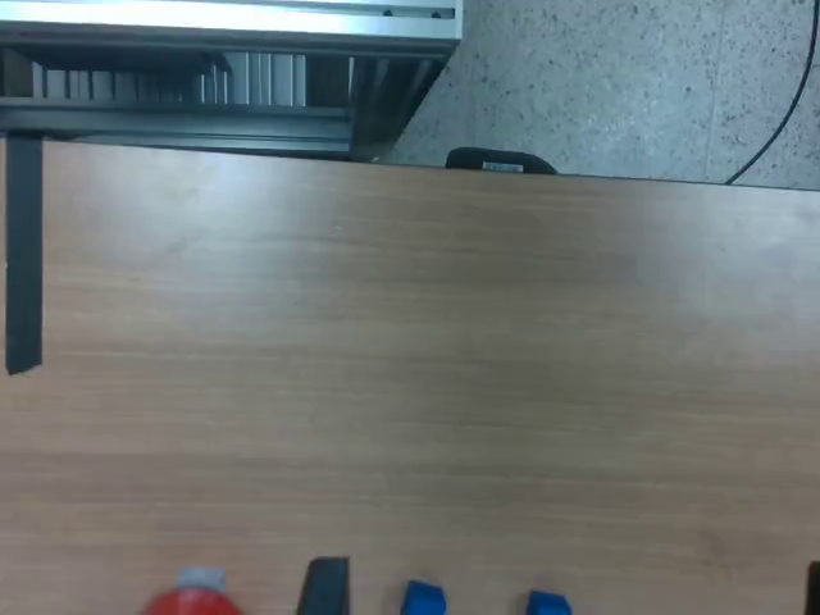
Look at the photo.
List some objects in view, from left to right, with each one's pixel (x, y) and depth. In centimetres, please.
1. black tape strip: [23, 315], 53.3 cm
2. black plastic part: [470, 158], 90.0 cm

